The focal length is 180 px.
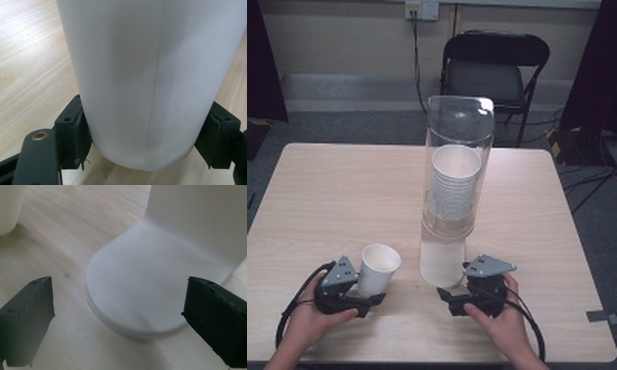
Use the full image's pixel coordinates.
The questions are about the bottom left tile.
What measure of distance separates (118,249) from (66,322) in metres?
0.09

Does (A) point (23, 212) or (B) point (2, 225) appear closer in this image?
(B) point (2, 225)

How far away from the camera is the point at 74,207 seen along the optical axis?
0.24 m

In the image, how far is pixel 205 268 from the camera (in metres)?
0.17

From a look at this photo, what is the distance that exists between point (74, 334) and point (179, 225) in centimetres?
13.7

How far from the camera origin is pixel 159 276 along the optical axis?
0.533 ft

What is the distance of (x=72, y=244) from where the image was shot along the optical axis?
7.54 inches

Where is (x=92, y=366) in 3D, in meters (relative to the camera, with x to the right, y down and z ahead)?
(-0.021, 0.062, 0.123)

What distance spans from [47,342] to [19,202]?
0.14 meters

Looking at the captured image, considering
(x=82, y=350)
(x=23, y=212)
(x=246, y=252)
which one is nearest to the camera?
(x=82, y=350)

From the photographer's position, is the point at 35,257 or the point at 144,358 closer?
the point at 144,358

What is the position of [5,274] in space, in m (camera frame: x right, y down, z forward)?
(-0.113, -0.003, 0.159)

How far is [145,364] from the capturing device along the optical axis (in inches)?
5.06

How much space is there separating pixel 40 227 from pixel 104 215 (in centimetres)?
8.2

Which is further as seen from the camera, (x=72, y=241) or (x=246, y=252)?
(x=72, y=241)

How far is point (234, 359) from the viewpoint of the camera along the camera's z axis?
74mm

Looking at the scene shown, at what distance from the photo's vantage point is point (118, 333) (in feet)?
0.46

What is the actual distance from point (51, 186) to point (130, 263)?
0.653ft

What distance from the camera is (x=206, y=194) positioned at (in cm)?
14.6

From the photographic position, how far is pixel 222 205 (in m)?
0.14

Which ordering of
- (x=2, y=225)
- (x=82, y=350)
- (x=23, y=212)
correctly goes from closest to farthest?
1. (x=82, y=350)
2. (x=2, y=225)
3. (x=23, y=212)

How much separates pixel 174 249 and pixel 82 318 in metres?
0.11

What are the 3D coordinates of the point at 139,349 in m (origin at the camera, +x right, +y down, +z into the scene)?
(0.011, 0.053, 0.134)
